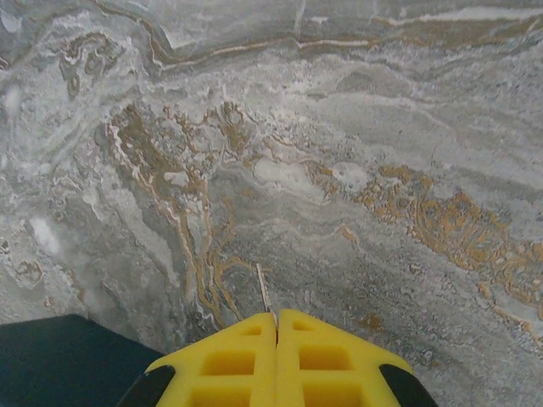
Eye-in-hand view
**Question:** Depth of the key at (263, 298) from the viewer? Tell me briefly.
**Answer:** About 154 millimeters from the camera.

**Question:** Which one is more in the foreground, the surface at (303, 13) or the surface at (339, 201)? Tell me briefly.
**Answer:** The surface at (339, 201) is closest.

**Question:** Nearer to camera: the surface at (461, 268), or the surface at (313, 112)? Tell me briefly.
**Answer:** Looks like the surface at (461, 268).

